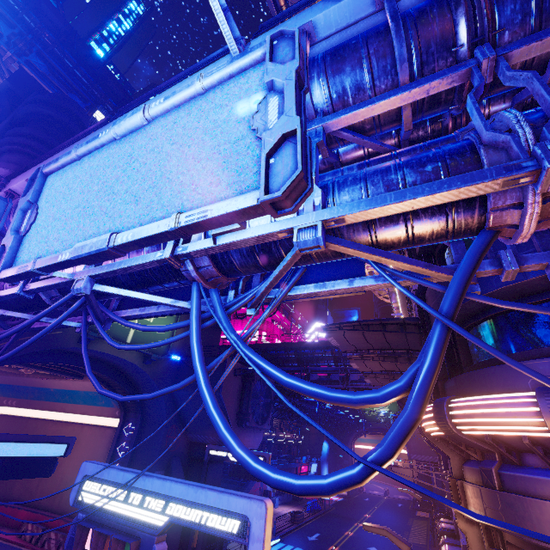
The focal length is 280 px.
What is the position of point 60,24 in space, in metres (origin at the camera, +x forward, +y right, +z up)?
(31.42, -24.50, 28.62)

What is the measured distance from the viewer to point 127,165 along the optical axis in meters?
5.22

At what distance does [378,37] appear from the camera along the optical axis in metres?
4.46

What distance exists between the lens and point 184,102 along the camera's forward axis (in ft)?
16.5

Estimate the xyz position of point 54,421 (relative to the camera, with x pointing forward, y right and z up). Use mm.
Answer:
(26484, -21229, -14111)

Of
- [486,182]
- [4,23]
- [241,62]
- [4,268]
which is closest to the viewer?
[486,182]

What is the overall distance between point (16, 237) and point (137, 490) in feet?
20.4

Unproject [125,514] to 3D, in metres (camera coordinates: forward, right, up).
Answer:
(5.88, -3.21, -5.12)

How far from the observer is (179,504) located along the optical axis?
5.49 meters

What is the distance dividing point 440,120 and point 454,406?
20.9 feet

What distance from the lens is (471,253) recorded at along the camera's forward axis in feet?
11.6

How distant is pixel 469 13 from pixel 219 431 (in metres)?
6.91

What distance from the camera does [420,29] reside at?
4176 millimetres

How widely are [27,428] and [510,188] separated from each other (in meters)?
38.9

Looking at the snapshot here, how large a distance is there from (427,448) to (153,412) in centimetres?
2957

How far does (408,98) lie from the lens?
4238mm

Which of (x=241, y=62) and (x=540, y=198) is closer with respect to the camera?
(x=540, y=198)

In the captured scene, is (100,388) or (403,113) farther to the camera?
(100,388)

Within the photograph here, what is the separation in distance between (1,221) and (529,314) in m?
14.0

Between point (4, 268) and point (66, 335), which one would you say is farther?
point (66, 335)

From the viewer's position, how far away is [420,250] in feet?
33.8

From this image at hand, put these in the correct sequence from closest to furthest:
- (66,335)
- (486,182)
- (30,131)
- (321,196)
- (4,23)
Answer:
(486,182), (321,196), (30,131), (66,335), (4,23)

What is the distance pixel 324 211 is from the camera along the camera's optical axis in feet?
12.0
